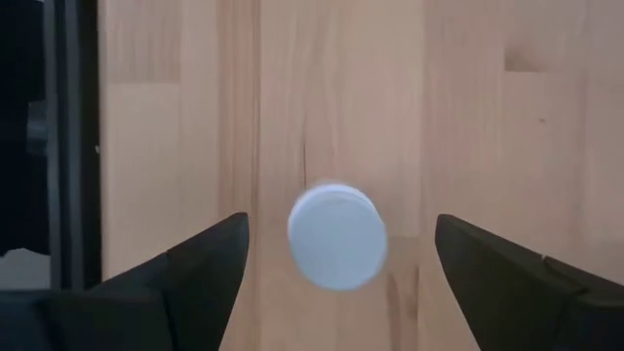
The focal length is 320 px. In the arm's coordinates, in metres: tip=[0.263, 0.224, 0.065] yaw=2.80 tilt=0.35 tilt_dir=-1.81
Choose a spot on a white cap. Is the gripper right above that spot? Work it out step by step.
White cap: at (336, 228)
Where the gripper would land: (340, 224)
Error right in the image ≈ -0.002 m
Error up in the image ≈ -0.002 m
Image right, in the arm's axes = (cos(yaw), sin(yaw)) = (cos(2.80), sin(2.80)) = (-0.942, 0.335)
Image up, in the arm's axes = (-sin(yaw), cos(yaw)) = (-0.335, -0.942)
Move = error right · image right + error up · image up = -0.002 · (-0.942, 0.335) + (-0.002) · (-0.335, -0.942) = (0.003, 0.001) m
Target = tip + move = (0.263, 0.224) + (0.003, 0.001) = (0.266, 0.225) m
Distance to move = √(0.003² + 0.001²) = 0.003 m
Lined up (within 0.02 m)? 0.003 < 0.02, so yes
